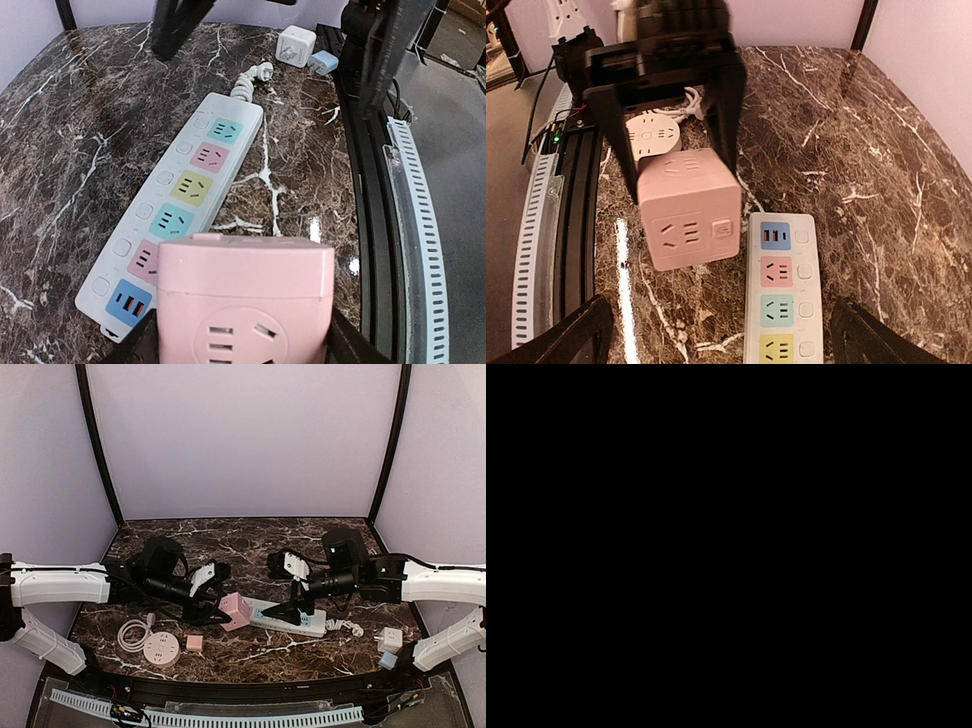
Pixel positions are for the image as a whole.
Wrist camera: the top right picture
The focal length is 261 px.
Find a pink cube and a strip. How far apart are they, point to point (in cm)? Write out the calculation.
Pink cube: pixel (687, 208), depth ≈ 14.5 cm
Strip: pixel (782, 297), depth ≈ 24.2 cm
Difference in the image plane ≈ 12.9 cm
Depth difference = 24.2 - 14.5 = 9.7 cm
Straight-line distance = √(difference in the image plane² + depth difference²) = √(12.9² + 9.7²) = 16.1 cm
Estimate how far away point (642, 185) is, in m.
0.15
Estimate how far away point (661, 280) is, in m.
0.28
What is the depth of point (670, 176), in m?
0.15
